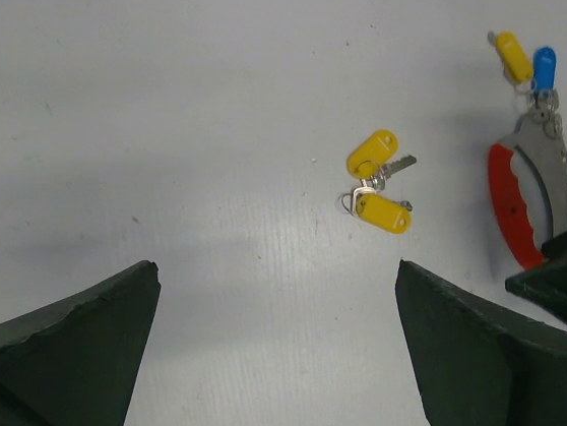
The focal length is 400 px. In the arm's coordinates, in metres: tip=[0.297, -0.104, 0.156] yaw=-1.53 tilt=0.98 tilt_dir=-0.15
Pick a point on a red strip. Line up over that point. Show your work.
Red strip: pixel (509, 207)
Spot straight below the gripper: (227, 258)
Offset right in the image ≈ 0.245 m
Offset up in the image ≈ 0.042 m
Image right, in the arm's axes = (cos(yaw), sin(yaw)) = (cos(-1.53), sin(-1.53)) = (0.041, -0.999)
Image up, in the arm's axes = (-sin(yaw), cos(yaw)) = (0.999, 0.041)
Move = offset right * image right + offset up * image up = 0.245 * (0.041, -0.999) + 0.042 * (0.999, 0.041) = (0.052, -0.243) m
Goal = tip + move = (0.297, -0.104) + (0.052, -0.243) = (0.349, -0.347) m
Length of the move = sqrt(0.052^2 + (-0.243)^2) = 0.249 m
Already lined up (within 0.02 m)? 0.249 >= 0.02, so no
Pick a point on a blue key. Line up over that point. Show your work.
Blue key: pixel (544, 67)
Spot straight below the gripper: (227, 258)
Offset right in the image ≈ 0.282 m
Offset up in the image ≈ 0.170 m
Image right, in the arm's axes = (cos(yaw), sin(yaw)) = (cos(-1.53), sin(-1.53)) = (0.041, -0.999)
Image up, in the arm's axes = (-sin(yaw), cos(yaw)) = (0.999, 0.041)
Move = offset right * image right + offset up * image up = 0.282 * (0.041, -0.999) + 0.170 * (0.999, 0.041) = (0.181, -0.275) m
Goal = tip + move = (0.297, -0.104) + (0.181, -0.275) = (0.478, -0.379) m
Length of the move = sqrt(0.181^2 + (-0.275)^2) = 0.329 m
Already lined up (within 0.02 m)? 0.329 >= 0.02, so no
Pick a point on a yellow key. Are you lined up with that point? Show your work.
Yellow key: pixel (510, 55)
Spot straight below the gripper: (227, 258)
Offset right in the image ≈ 0.245 m
Offset up in the image ≈ 0.176 m
Image right, in the arm's axes = (cos(yaw), sin(yaw)) = (cos(-1.53), sin(-1.53)) = (0.041, -0.999)
Image up, in the arm's axes = (-sin(yaw), cos(yaw)) = (0.999, 0.041)
Move = offset right * image right + offset up * image up = 0.245 * (0.041, -0.999) + 0.176 * (0.999, 0.041) = (0.186, -0.238) m
Goal = tip + move = (0.297, -0.104) + (0.186, -0.238) = (0.483, -0.342) m
Length of the move = sqrt(0.186^2 + (-0.238)^2) = 0.302 m
Lined up (within 0.02 m)? 0.302 >= 0.02, so no
